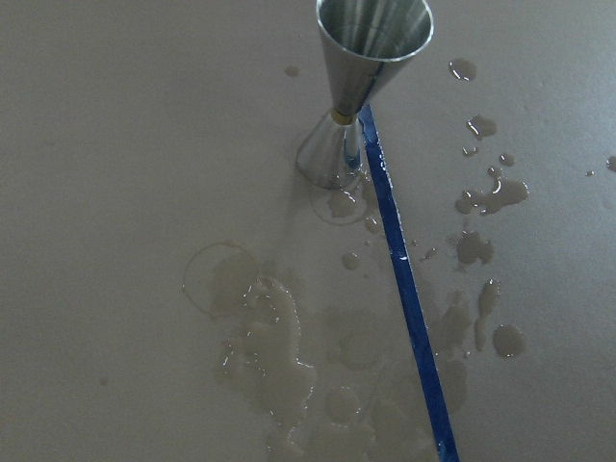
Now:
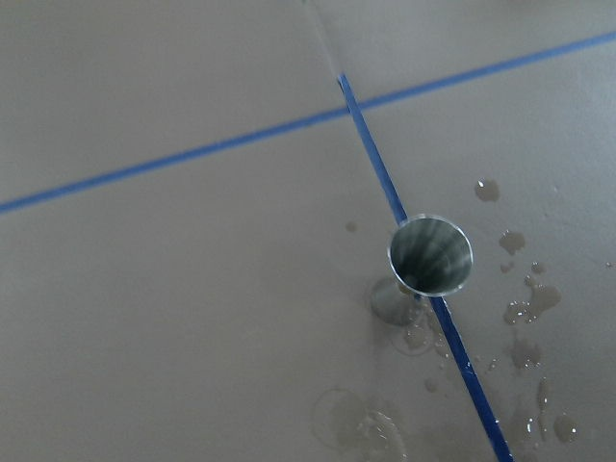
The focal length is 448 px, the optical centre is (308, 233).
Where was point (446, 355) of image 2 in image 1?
[376, 232]
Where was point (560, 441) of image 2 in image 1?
[498, 354]
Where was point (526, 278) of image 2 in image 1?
[491, 168]
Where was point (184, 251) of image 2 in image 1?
[75, 54]
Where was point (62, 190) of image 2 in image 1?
out of view
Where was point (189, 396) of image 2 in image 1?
[29, 215]
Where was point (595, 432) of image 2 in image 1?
[543, 353]
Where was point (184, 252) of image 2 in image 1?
[74, 55]
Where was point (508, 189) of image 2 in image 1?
[487, 72]
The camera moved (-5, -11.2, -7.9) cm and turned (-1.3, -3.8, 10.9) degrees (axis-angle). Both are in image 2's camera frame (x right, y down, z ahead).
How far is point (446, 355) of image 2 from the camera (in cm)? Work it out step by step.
In image 1: (376, 232)
Lens distortion: small
With the camera's turn undone = (376, 232) rotated by (1.3, 3.8, -10.9) degrees = (404, 206)
Shift in y = 206 − 355 = -149 px
Pixels from centre = 206 − 233 = -27 px
Depth = (focal length × move down − pixels from centre × move ahead) / shift = (448 × (-11.2) − (-27) × (-7.9)) / (-149) = (-5017.6 − 213.3) / (-149) = -5230.9 / (-149) = 35.1 cm
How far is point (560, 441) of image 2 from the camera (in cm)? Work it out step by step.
In image 1: (498, 354)
Lens distortion: small
With the camera's turn undone = (498, 354) rotated by (1.3, 3.8, -10.9) degrees = (552, 305)
Shift in y = 305 − 441 = -136 px
Pixels from centre = 305 − 233 = 72 px
Depth = (focal length × move down − pixels from centre × move ahead) / shift = (448 × (-11.2) − 72 × (-7.9)) / (-136) = (-5017.6 − (-568.8)) / (-136) = -4448.8 / (-136) = 32.7 cm
